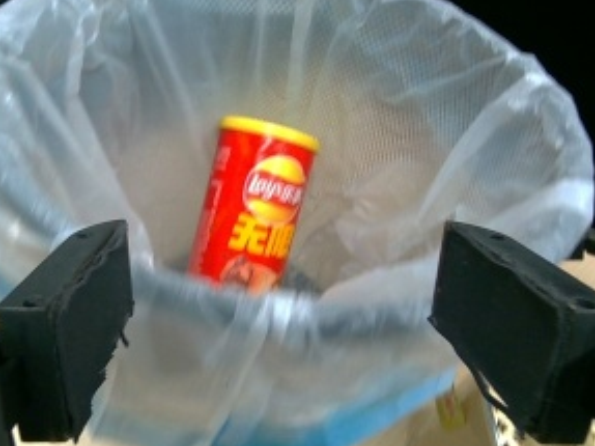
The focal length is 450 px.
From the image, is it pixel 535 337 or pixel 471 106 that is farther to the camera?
pixel 471 106

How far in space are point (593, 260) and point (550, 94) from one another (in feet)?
1.320

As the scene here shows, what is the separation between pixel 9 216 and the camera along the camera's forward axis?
11.8 centimetres

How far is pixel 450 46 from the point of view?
23.6 cm

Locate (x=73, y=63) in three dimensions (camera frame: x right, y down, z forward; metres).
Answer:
(-0.100, -0.071, 0.190)

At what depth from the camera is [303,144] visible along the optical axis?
241 mm

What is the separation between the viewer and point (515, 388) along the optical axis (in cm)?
8.1

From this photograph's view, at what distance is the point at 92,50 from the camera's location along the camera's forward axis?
20.6cm

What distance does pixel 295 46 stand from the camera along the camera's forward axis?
0.256 m

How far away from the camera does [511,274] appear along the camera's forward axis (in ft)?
0.269

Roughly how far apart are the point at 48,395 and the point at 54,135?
0.132 meters

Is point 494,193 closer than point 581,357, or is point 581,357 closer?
point 581,357

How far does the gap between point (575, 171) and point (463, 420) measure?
18.3 cm

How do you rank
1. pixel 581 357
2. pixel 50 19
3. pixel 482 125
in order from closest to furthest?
1. pixel 581 357
2. pixel 50 19
3. pixel 482 125

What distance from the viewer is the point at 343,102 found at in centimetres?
26.7

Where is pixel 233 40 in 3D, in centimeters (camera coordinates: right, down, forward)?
(-3.7, -10.3, 25.1)

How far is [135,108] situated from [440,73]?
16.4cm

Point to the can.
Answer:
(253, 202)
